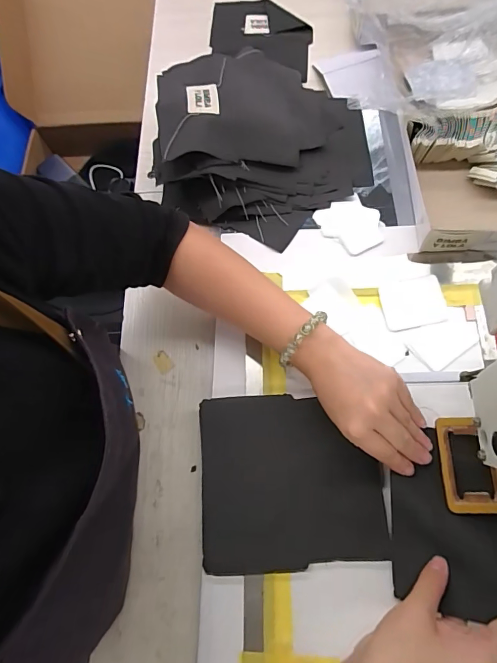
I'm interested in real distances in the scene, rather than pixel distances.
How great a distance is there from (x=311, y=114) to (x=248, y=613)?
0.550 metres

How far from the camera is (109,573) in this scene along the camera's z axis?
317mm

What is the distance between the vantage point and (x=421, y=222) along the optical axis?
45.0 cm

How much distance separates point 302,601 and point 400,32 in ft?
2.041

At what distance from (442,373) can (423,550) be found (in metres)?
0.163

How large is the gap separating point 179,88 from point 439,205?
1.092 feet

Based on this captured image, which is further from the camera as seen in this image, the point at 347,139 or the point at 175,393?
the point at 347,139

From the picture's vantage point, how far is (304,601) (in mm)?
355

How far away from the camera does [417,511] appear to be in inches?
13.77

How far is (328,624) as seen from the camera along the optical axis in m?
0.346

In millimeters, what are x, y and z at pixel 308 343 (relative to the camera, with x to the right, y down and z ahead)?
(55, 11, 361)

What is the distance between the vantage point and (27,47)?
80.3 cm

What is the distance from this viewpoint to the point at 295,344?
36.1 centimetres

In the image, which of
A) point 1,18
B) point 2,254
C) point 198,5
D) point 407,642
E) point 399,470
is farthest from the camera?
point 1,18

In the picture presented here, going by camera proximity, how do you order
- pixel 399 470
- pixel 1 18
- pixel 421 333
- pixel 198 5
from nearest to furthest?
1. pixel 399 470
2. pixel 421 333
3. pixel 198 5
4. pixel 1 18

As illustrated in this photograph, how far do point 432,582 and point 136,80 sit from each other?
3.128 feet

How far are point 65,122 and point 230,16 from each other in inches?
14.73

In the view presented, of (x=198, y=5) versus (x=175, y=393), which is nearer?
(x=175, y=393)

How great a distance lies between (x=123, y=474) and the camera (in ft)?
1.009

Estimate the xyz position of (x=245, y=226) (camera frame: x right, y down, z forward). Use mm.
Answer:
(-4, -123, 469)

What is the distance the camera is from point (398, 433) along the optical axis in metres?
0.331

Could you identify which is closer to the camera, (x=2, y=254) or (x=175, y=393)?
(x=2, y=254)

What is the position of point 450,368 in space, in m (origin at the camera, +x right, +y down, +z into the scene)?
(0.203, 0.037, 0.400)
